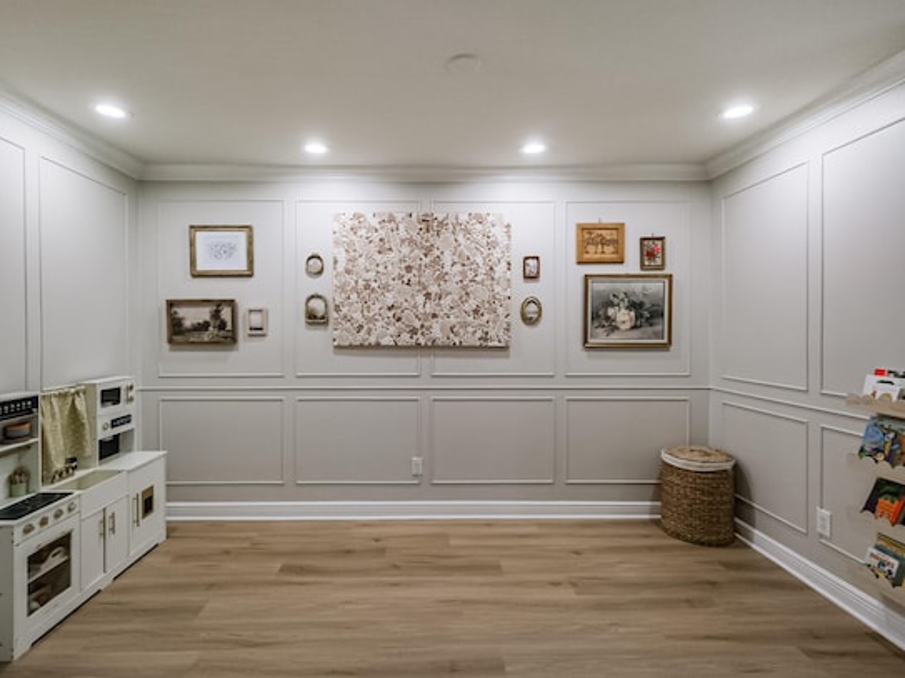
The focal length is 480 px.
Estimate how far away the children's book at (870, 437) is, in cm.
225.2
